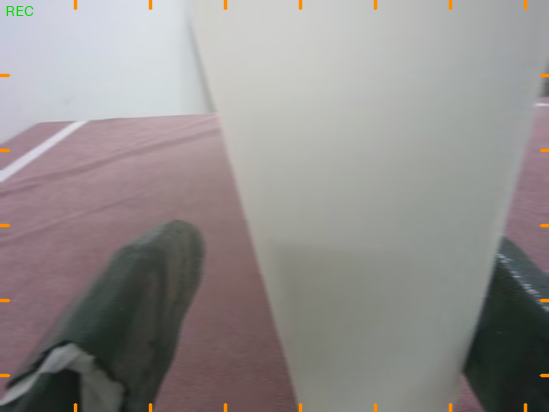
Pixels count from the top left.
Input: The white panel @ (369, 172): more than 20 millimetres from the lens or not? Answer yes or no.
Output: Yes
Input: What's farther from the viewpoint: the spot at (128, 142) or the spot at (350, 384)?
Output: The spot at (128, 142)
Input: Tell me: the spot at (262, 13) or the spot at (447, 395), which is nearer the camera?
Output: The spot at (262, 13)
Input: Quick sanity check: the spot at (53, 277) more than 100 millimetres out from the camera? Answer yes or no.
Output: Yes
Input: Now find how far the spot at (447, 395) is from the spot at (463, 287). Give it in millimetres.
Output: Roughly 35 millimetres
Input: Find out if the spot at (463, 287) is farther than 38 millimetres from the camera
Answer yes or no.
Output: Yes
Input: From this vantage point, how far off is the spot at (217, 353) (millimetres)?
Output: Roughly 220 millimetres
